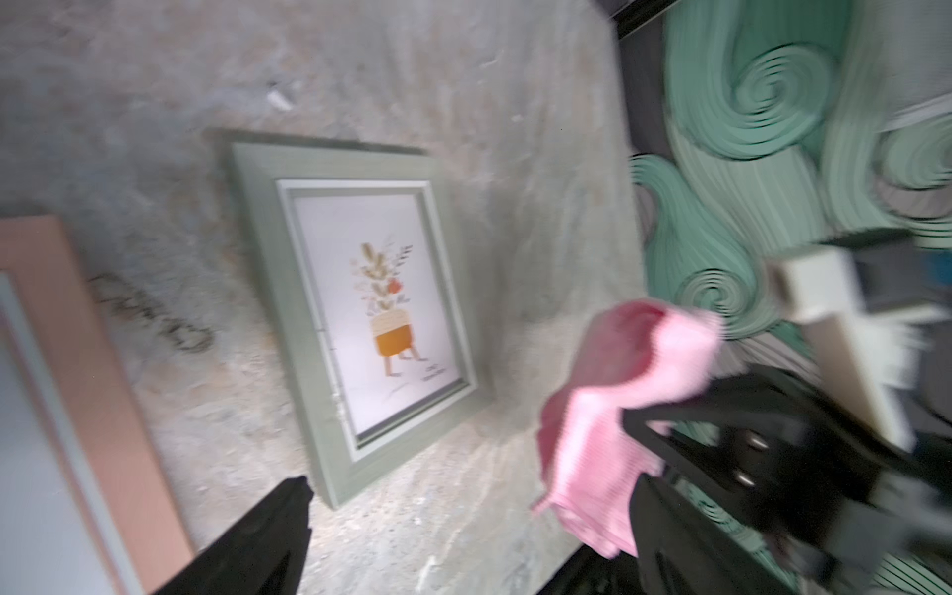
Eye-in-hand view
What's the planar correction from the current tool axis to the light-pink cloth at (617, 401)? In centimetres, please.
8.2 centimetres right / 4.5 centimetres down
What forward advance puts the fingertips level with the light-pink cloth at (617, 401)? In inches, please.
3.2 inches
